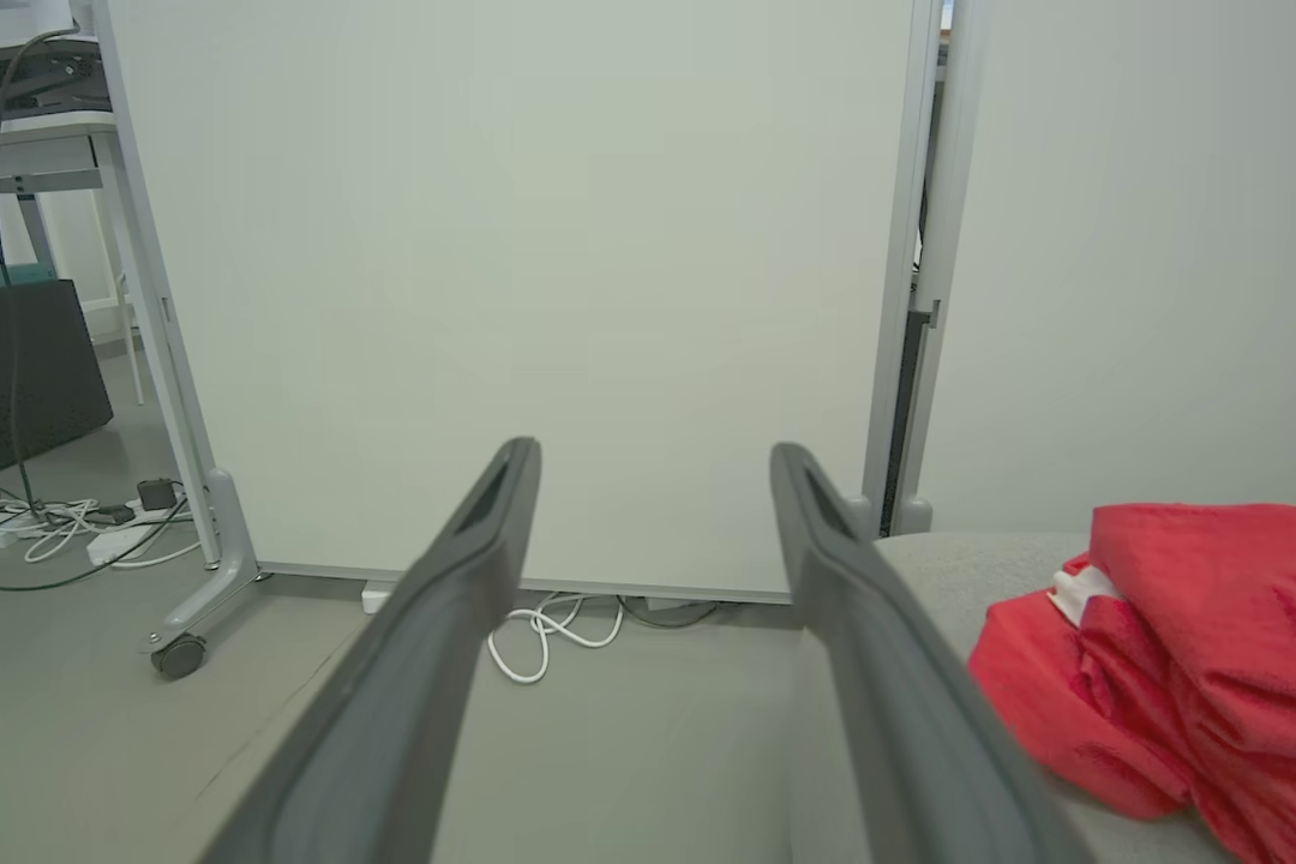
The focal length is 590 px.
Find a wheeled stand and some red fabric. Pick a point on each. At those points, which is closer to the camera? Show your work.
Wheeled stand: at (177, 649), depth ≈ 81.0 cm
Red fabric: at (1227, 700), depth ≈ 20.3 cm
Compare the depths: 20.3 < 81.0
Closer to the camera: red fabric
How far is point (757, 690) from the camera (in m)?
0.80
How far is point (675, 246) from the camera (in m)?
0.71
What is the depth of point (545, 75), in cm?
65.9
